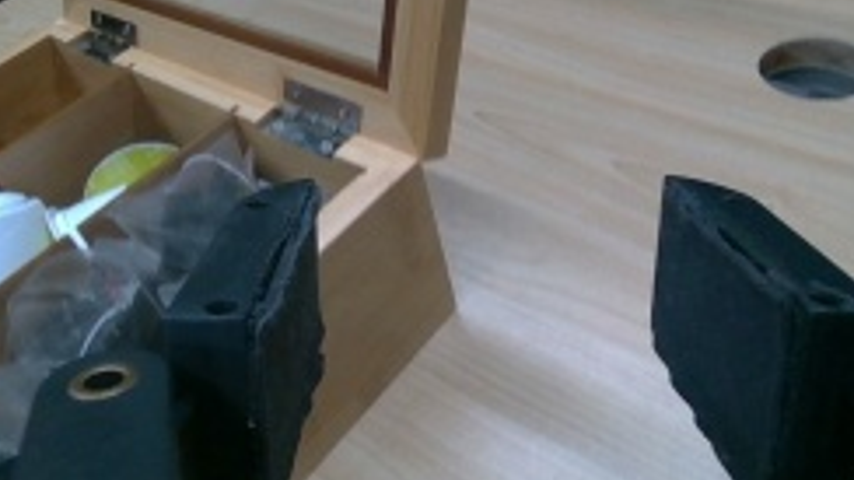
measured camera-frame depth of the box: 0.277 meters
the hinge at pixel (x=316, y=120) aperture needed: 0.020 meters
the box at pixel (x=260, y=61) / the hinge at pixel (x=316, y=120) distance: 0.035 meters
